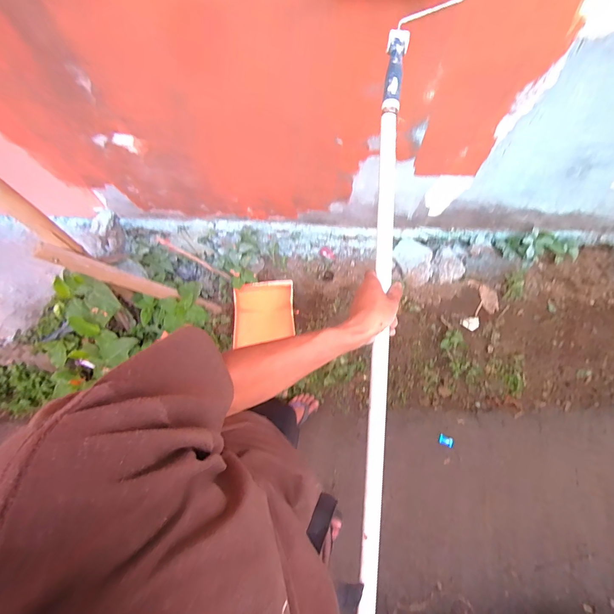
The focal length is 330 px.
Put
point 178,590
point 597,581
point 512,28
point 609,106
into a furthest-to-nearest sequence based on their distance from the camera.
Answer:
point 597,581 → point 609,106 → point 512,28 → point 178,590

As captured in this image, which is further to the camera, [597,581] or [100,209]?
[100,209]

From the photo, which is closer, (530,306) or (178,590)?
(178,590)

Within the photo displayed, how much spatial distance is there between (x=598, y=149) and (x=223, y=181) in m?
1.374

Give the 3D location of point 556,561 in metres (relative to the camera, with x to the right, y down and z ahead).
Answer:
(0.952, 0.973, 1.273)

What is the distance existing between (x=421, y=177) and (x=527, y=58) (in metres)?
0.467

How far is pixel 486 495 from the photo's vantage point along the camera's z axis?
134.8 centimetres

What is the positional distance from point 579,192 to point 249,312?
1.464 metres

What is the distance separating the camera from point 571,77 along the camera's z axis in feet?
2.878

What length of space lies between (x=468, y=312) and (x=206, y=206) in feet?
4.415

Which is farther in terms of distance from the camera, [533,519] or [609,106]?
[533,519]

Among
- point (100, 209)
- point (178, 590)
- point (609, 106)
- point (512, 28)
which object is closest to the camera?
point (178, 590)

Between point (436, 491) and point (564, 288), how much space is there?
1111mm

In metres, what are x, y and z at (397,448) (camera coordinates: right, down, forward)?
(0.391, 0.609, 1.441)

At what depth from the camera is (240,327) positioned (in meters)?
1.564

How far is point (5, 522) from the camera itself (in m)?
0.129

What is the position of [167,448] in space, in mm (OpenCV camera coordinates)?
(-83, 84, 198)

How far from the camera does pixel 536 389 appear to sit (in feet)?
4.804

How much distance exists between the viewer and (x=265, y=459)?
1.551 ft

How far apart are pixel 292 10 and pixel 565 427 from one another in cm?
180.0

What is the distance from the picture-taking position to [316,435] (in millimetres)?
1514

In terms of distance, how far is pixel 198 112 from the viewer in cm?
117.3

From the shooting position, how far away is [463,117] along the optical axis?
101.4 cm
